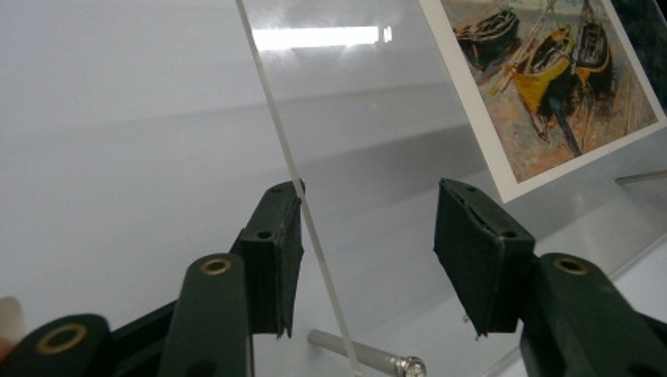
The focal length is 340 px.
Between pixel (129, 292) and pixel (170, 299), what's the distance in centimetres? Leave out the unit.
1.7
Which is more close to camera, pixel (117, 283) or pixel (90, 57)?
pixel (117, 283)
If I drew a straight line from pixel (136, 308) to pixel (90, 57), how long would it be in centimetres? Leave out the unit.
18.8
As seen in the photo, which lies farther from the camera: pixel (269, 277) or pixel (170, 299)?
pixel (170, 299)
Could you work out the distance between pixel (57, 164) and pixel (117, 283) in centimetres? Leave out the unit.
7.8
